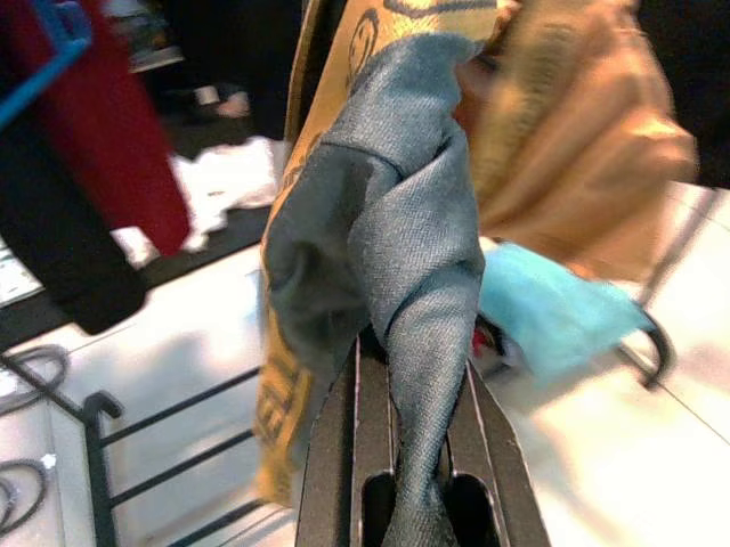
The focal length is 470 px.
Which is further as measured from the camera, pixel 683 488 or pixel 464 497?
pixel 683 488

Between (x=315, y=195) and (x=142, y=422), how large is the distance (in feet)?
3.08

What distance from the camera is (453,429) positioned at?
71mm

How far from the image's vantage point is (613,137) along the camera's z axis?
24.1 cm

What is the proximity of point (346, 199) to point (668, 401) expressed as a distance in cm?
105.6

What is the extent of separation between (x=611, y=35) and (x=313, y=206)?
21.4cm

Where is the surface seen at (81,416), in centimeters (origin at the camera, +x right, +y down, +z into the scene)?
(-51.3, 25.9, 82.3)

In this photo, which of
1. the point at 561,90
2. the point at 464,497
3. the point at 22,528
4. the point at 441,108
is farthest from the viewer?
the point at 22,528

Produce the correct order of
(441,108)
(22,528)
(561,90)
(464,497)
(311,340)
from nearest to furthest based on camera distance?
1. (464,497)
2. (441,108)
3. (311,340)
4. (561,90)
5. (22,528)

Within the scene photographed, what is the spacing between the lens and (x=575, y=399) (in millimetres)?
920

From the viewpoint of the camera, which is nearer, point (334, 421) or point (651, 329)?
point (334, 421)

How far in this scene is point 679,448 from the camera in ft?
2.81

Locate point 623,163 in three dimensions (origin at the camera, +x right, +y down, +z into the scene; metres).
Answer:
(0.132, -0.056, 0.240)

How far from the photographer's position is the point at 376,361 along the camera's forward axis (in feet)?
0.27

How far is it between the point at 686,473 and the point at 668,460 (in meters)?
0.03

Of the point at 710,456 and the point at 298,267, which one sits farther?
the point at 710,456

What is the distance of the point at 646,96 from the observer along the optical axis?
8.97 inches

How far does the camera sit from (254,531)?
0.76 m

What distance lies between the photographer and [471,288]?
8.2 centimetres

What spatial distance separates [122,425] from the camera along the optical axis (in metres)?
0.89

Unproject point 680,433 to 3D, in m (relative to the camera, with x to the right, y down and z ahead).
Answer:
(0.593, 0.308, 0.875)
